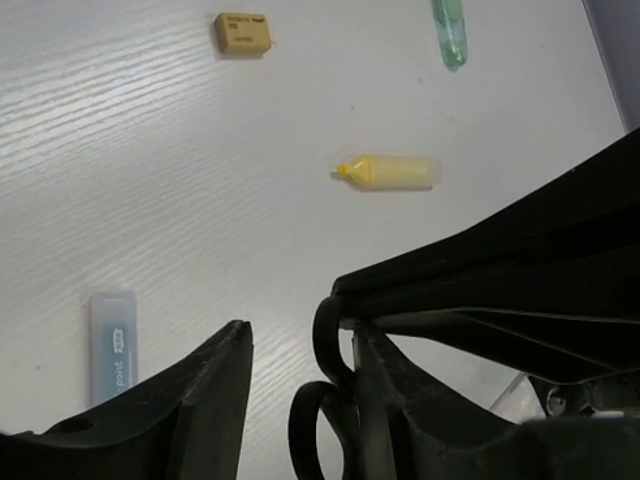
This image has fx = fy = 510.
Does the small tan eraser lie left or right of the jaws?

Left

